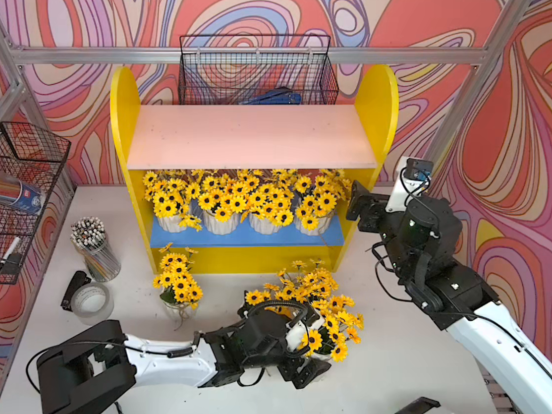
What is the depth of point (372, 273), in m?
1.008
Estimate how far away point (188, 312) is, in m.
0.901
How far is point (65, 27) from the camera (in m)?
0.876
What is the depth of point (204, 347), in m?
0.605
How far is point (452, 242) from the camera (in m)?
0.481
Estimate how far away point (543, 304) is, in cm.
76.6
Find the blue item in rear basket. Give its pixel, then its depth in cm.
(285, 95), 89.6 cm
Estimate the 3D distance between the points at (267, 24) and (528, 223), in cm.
75.0
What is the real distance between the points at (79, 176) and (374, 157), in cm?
94.3
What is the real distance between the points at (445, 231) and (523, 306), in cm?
56.1
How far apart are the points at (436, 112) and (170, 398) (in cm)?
108.9
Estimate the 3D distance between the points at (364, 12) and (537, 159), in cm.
50.6
